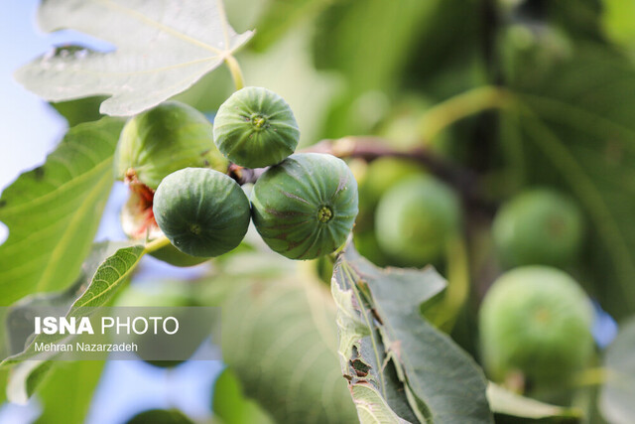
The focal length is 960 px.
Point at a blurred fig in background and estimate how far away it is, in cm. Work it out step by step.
Position in the image: (536, 327)
Endpoints: (530, 266), (542, 387)
Apparent span = √((542 − 530)² + (387 − 266)²) = 122 px
Real span ≈ 5.1 cm
Depth = focal length × real span ÷ apparent span = 960 × 5.1 ÷ 122 = 40.1 cm
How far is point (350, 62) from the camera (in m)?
0.513
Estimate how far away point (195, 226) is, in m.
0.282
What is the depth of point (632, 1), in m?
0.445
